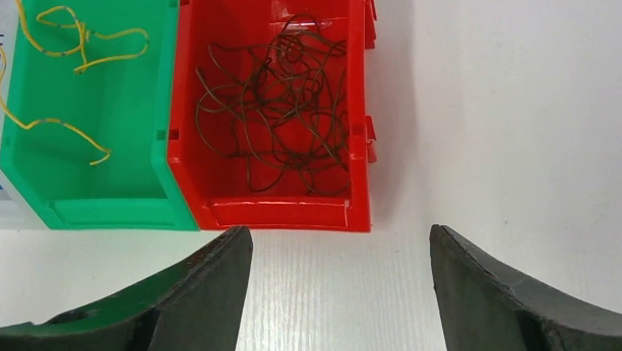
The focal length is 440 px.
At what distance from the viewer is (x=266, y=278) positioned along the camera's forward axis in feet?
1.07

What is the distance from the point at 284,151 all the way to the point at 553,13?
0.22 meters

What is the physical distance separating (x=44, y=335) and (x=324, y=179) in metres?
0.27

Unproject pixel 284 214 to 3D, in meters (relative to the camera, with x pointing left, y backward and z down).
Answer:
(0.017, -0.289, 0.026)

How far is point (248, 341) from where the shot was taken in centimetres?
32.1

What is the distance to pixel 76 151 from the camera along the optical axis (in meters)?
0.35

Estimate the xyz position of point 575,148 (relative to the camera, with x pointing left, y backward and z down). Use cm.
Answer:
(-18.3, -29.0, -1.9)

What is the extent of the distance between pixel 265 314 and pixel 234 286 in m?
0.21

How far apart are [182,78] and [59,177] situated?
13.4cm

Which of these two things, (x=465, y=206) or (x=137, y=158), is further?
(x=137, y=158)

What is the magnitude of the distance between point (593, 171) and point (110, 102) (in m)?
0.38

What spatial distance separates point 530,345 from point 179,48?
270 millimetres

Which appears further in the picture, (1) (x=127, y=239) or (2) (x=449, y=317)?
(1) (x=127, y=239)

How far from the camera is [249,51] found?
0.33 m

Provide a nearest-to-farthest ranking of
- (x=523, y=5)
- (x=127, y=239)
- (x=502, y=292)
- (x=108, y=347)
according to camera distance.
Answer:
(x=108, y=347) < (x=502, y=292) < (x=523, y=5) < (x=127, y=239)

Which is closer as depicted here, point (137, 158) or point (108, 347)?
point (108, 347)

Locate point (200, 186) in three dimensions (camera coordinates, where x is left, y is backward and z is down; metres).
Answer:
(0.071, -0.290, 0.007)

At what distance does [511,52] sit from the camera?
312 millimetres

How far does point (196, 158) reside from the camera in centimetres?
28.7

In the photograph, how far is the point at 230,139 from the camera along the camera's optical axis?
0.33m

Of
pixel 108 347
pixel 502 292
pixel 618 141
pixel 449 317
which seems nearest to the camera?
pixel 108 347

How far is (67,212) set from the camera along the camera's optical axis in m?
0.33

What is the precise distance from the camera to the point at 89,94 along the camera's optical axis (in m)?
0.37
